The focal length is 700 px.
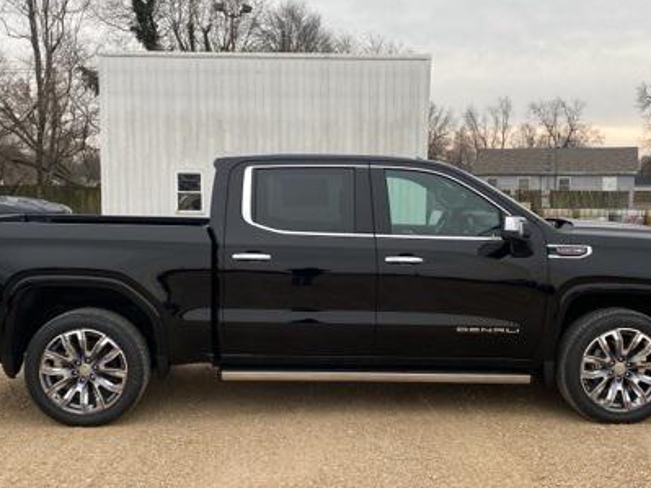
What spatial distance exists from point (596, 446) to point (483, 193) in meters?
1.79

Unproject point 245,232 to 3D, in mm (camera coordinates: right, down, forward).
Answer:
(-540, -76, 4775)

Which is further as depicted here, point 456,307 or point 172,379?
point 172,379

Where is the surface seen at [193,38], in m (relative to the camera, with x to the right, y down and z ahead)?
(-9.34, -14.52, 50.44)

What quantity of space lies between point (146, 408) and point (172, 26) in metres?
48.8

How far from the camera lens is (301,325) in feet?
15.6

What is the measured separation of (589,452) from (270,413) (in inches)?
83.8

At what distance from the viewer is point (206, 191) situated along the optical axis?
1859cm

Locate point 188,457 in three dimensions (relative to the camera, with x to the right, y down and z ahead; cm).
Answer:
(-82, 127, 416)

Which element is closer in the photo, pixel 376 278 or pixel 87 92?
pixel 376 278

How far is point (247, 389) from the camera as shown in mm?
5628

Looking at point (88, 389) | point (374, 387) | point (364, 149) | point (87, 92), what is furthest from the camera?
point (87, 92)

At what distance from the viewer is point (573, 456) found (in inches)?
165

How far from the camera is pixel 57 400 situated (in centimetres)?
466

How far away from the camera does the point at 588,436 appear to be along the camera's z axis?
4512 millimetres

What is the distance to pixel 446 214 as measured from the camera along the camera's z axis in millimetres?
4873

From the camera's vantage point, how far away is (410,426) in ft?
15.3

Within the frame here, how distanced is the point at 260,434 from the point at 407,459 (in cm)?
100

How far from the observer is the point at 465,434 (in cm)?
451

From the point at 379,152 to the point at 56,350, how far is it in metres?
13.8

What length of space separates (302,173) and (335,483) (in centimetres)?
214

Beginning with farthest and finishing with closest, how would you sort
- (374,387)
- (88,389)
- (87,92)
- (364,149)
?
(87,92), (364,149), (374,387), (88,389)

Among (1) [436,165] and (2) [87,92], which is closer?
(1) [436,165]
